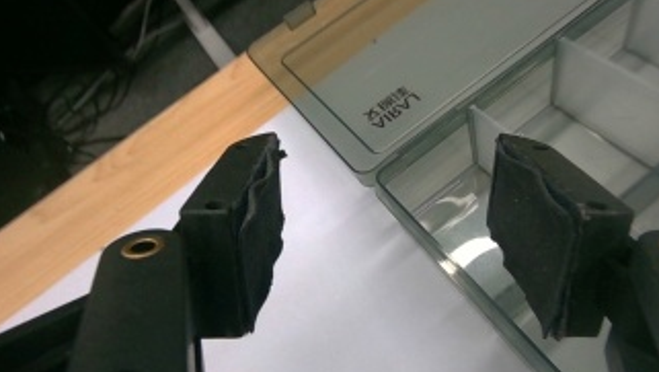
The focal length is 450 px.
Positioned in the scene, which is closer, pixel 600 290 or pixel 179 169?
pixel 600 290

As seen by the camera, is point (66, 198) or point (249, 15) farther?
point (249, 15)

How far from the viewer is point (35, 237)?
314mm

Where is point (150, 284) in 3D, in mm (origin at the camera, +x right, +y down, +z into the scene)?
(-27, 15, 68)

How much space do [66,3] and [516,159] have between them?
1.455 meters

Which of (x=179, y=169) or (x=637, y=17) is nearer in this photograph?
(x=637, y=17)

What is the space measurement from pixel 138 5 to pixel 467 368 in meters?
1.968

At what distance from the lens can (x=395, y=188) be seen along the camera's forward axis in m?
0.180

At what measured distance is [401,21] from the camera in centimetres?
27.6

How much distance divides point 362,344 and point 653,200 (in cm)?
13.1

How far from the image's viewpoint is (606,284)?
0.250ft

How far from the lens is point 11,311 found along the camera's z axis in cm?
28.5

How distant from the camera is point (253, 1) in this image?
1.599 m

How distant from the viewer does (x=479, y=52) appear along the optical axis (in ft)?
0.788

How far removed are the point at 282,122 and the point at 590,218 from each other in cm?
21.0

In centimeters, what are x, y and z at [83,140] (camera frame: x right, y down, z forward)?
(-80.6, -14.8, 150.0)

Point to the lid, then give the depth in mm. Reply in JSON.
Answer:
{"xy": [467, 46], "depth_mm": 246}

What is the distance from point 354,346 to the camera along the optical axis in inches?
7.19
